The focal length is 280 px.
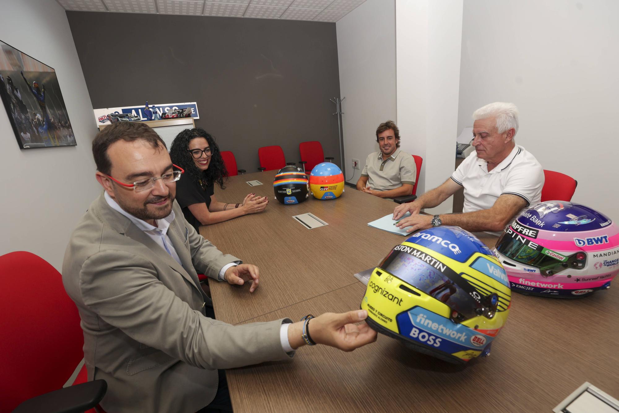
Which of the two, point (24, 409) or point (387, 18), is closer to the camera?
point (24, 409)

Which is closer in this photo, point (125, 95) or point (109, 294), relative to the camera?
point (109, 294)

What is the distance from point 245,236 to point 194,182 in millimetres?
603

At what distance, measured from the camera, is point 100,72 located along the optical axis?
438 centimetres

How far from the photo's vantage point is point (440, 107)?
3.31m

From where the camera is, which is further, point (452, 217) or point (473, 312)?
point (452, 217)

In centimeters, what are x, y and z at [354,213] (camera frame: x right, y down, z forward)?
(32, 5, 197)

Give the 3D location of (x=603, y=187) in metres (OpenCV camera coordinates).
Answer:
(2.94, -0.19, 2.80)

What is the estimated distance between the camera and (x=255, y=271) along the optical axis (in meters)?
1.15

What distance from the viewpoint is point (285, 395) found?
70cm

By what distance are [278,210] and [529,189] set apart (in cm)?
163

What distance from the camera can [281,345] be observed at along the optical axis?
0.76 meters

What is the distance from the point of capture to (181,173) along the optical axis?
6.28 ft

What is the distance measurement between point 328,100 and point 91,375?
5.83 meters

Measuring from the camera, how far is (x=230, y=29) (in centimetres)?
493

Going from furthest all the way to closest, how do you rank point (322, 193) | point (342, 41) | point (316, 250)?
point (342, 41) → point (322, 193) → point (316, 250)

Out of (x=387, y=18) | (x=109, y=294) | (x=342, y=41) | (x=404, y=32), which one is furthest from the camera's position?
(x=342, y=41)

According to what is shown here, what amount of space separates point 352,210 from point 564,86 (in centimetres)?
283

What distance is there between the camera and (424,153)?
3.42 meters

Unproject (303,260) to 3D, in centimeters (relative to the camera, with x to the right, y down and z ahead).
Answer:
(-3, 26, 135)

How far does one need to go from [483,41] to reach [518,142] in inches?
55.4

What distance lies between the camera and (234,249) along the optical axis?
1.56 m

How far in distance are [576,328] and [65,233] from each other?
3630 mm
